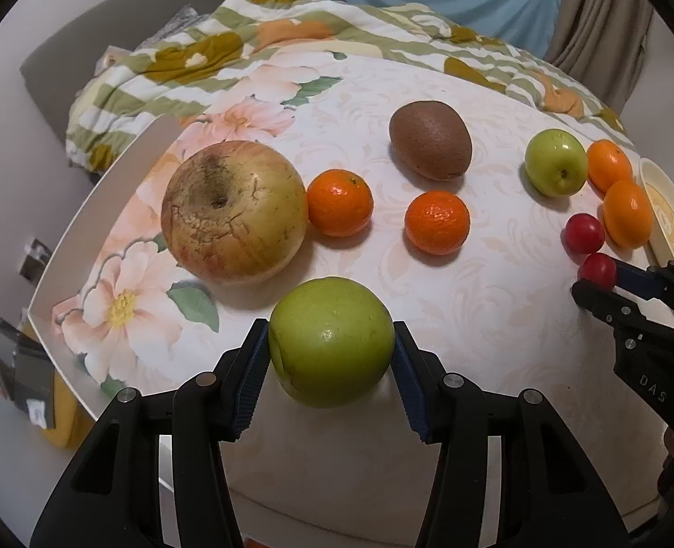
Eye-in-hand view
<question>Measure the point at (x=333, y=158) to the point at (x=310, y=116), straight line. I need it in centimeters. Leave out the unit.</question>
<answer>5.6</answer>
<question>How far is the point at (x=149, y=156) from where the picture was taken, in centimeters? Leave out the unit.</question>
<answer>17.2</answer>
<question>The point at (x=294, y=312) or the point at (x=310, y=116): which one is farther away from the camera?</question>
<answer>point at (x=310, y=116)</answer>
